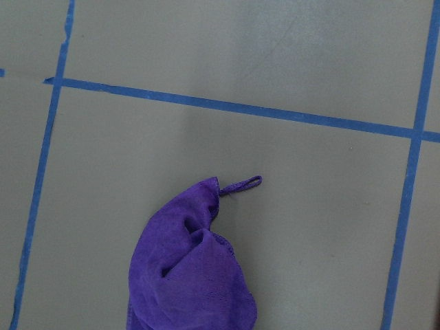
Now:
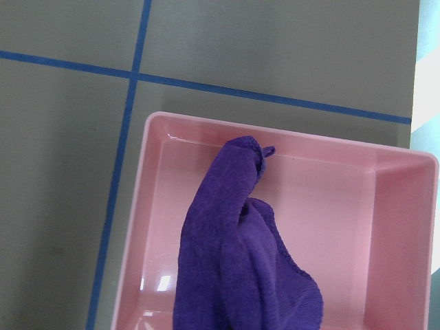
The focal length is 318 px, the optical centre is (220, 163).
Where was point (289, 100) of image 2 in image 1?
out of view
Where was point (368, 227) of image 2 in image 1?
out of view
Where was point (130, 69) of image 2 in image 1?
[412, 126]
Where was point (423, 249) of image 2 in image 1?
out of view
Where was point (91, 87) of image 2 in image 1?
[361, 150]
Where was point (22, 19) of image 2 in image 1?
[275, 65]
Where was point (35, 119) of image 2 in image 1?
[293, 190]
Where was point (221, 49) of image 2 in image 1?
out of view
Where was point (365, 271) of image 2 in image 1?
out of view
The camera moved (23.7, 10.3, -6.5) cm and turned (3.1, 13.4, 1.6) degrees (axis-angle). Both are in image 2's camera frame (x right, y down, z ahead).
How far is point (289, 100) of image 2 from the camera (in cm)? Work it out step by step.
In image 1: out of view, so can't triangulate
Depth by eye ≈ 45.1 cm
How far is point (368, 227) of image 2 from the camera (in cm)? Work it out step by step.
In image 1: out of view, so can't triangulate
Depth by eye ≈ 44.6 cm
